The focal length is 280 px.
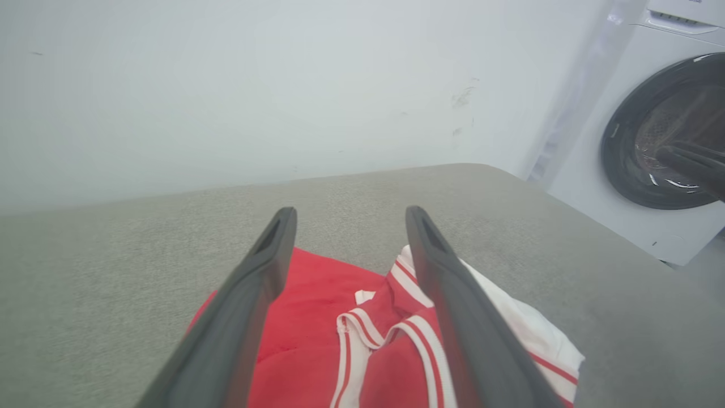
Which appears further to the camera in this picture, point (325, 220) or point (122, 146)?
point (122, 146)

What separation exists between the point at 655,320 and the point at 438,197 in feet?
0.99

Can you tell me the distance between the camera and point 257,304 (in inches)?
2.76

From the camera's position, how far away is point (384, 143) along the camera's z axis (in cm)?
70.4

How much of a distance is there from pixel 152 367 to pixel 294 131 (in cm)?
47.1

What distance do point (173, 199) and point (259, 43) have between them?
29.7 cm

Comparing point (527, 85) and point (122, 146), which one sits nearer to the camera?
point (122, 146)

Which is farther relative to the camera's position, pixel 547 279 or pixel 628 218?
pixel 628 218

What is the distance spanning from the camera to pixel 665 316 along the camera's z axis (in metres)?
0.31

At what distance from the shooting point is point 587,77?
3.105 ft

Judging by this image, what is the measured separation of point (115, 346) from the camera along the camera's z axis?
0.19m

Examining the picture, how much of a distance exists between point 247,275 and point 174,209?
33.8cm

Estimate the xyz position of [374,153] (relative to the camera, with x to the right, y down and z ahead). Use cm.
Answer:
(3.4, -10.6, 70.3)

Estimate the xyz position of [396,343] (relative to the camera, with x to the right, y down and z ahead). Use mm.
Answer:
(22, 90, 168)

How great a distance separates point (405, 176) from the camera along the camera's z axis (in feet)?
1.72

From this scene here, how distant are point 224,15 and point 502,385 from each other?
0.56m

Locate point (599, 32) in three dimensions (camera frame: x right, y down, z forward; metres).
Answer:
(0.790, -0.536, 0.871)

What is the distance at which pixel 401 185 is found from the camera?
0.48 metres

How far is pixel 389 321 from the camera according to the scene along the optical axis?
0.23 metres

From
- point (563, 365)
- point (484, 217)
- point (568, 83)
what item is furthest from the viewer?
point (568, 83)

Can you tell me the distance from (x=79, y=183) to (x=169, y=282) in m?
0.38

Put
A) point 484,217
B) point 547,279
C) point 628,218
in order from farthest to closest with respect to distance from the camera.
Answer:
point 628,218 > point 484,217 > point 547,279

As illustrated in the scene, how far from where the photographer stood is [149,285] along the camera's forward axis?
23.9 cm
